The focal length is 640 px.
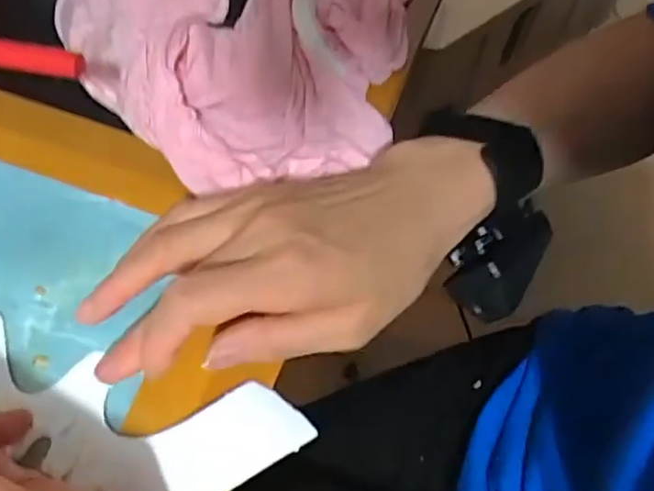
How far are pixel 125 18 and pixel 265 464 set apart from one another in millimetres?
246

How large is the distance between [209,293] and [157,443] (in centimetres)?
8.3

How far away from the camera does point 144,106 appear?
1.089 feet

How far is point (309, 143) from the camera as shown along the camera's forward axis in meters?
0.34

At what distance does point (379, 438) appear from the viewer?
452 millimetres

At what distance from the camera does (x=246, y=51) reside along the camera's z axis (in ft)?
1.16

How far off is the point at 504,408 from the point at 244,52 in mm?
278

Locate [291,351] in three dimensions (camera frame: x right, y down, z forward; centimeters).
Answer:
(-1.5, 4.4, 26.6)

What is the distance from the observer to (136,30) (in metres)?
0.34

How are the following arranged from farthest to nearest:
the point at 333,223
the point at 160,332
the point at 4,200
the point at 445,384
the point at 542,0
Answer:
1. the point at 542,0
2. the point at 445,384
3. the point at 4,200
4. the point at 333,223
5. the point at 160,332

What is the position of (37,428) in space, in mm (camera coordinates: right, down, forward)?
(-128, 80, 273)

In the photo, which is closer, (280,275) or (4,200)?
(280,275)

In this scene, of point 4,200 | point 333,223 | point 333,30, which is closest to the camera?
point 333,223

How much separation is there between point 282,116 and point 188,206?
0.09 m

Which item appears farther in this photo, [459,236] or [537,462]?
[537,462]

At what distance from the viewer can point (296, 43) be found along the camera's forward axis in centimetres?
36.0

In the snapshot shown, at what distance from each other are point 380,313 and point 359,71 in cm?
16.2

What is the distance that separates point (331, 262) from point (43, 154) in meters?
0.19

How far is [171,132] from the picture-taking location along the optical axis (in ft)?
1.05

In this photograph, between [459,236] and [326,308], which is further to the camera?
[459,236]

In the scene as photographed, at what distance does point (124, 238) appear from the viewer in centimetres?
31.9

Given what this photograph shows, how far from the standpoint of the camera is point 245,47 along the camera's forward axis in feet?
1.17

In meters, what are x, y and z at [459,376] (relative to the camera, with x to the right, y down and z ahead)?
(0.096, 0.096, 0.464)
